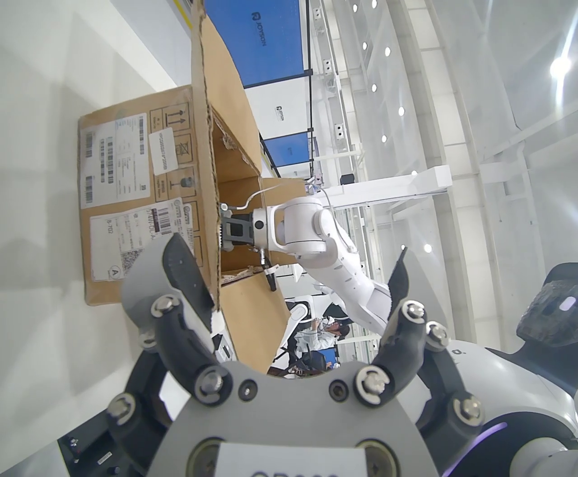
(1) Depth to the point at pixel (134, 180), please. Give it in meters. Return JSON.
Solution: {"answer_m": 0.24}
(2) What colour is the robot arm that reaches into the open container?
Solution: It is mostly white.
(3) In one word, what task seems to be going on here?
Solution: Unpacking
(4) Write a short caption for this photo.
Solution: A wrist camera looks past its gripper at a robot arm reaching into an open box.
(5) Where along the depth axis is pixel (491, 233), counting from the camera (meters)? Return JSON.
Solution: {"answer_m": 4.16}
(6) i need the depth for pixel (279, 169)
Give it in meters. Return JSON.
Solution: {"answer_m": 5.50}
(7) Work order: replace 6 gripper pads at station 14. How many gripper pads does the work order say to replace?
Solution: 6 gripper pads
